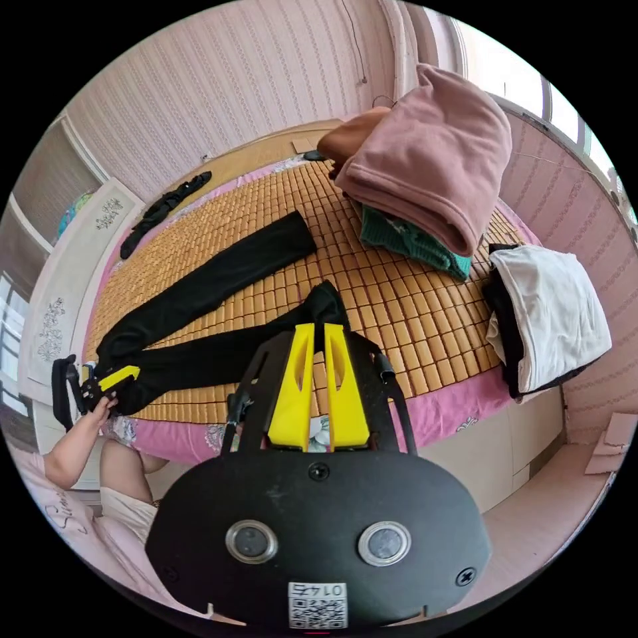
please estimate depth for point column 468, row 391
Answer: 8.2 inches
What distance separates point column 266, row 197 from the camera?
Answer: 18.8 inches
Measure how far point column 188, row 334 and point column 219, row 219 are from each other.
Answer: 15.3 inches
